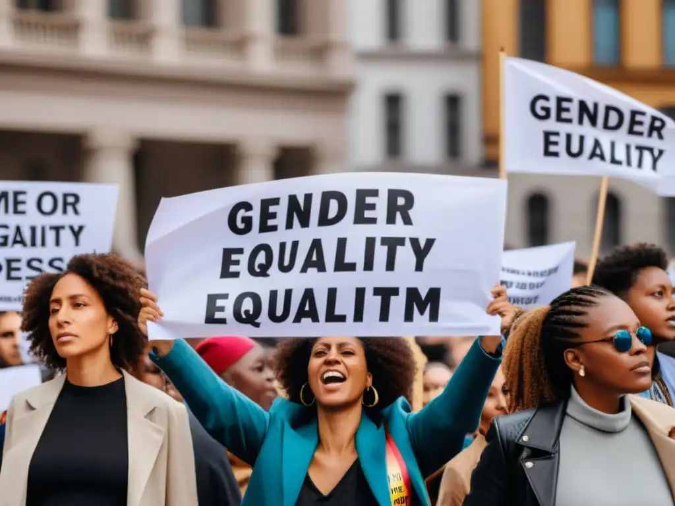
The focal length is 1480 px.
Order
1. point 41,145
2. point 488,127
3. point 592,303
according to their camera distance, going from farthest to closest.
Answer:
point 488,127, point 41,145, point 592,303

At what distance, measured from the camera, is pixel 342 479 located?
4680 millimetres

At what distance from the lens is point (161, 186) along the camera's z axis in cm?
3084

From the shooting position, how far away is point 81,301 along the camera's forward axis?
508 centimetres

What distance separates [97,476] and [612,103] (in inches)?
158

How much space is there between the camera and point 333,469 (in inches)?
186

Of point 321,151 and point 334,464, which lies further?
point 321,151

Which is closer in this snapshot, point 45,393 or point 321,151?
point 45,393

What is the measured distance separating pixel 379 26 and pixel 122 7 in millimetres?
10187

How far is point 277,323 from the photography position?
16.3 ft

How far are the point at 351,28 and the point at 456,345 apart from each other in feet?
97.0

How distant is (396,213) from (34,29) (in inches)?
905

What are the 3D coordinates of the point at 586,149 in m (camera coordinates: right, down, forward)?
(1.31, -0.55, 7.80)

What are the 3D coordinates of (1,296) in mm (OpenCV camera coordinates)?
(-1767, 227, 7789)

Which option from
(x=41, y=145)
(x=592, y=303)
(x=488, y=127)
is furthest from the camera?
(x=488, y=127)

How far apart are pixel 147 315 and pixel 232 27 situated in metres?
25.8

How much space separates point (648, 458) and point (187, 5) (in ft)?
89.4

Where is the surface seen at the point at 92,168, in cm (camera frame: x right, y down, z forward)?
(-452, -155, 2733)

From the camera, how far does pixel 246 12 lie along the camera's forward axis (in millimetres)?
30000

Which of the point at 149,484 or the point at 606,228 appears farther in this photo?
the point at 606,228

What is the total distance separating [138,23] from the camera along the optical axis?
28.6 m

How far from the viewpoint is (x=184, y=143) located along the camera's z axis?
102 feet

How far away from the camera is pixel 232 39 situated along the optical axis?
2967 centimetres
